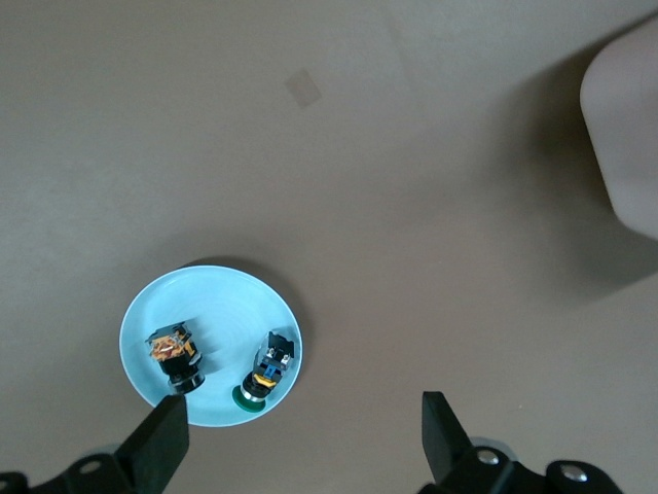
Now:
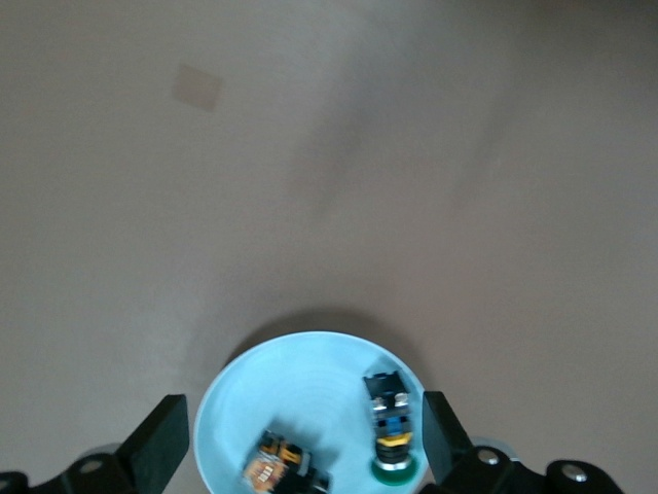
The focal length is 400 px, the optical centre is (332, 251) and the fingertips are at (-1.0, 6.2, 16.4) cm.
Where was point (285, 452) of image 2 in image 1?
[187, 344]
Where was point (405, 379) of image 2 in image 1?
[296, 350]
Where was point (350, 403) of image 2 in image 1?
[249, 342]
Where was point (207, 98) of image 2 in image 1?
[304, 99]
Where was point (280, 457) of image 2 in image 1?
[183, 344]
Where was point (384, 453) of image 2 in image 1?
[250, 385]
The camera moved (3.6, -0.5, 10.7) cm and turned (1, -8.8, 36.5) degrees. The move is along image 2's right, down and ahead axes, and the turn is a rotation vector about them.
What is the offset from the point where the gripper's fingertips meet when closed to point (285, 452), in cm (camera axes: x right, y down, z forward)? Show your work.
Match in image 1: (187, 344)
Lens distortion: small
Corrected for the turn = (187, 344) rotated by (-1, 8.8, -36.5) degrees = (331, 396)
Disparity in y = 396 - 452 = -56 px
Pixels from centre = 396 - 251 = 145 px
Depth = (focal length × move down - pixels from centre × move ahead) / disparity = (400 × (-0.5) - 145 × 10.7) / (-56) = (-200 - 1551.5) / (-56) = -1751.5 / (-56) = 31.3 cm
Right of the camera ≈ -3.7 cm
Down from the camera ≈ 16.0 cm
Offset = (right, down, depth) - fingertips = (-3.7, 16.0, 31.3) - (-1.0, 6.2, 16.4) = (-2.7, 9.8, 14.9) cm
Would the fingertips close on that exact spot? no
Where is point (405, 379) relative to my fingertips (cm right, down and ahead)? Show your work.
Match in image 1: (296, 350)
Lens distortion: small
Corrected for the turn = (296, 350) rotated by (-1, 8.8, -36.5) degrees = (423, 341)
Disparity in y = 341 - 379 = -38 px
Pixels from centre = 341 - 251 = 90 px
Depth = (focal length × move down - pixels from centre × move ahead) / disparity = (400 × (-0.5) - 90 × 10.7) / (-38) = (-200 - 963) / (-38) = -1163 / (-38) = 30.6 cm
Right of the camera = (x - centre x) × depth / focal length = (405 - 332) × 30.6 / 400 = 5.6 cm
Down from the camera = (y - centre y) × depth / focal length = (379 - 251) × 30.6 / 400 = 9.8 cm
Offset = (right, down, depth) - fingertips = (5.6, 9.8, 30.6) - (-1.0, 6.2, 16.4) = (6.6, 3.6, 14.2) cm
Would the fingertips close on that exact spot? no
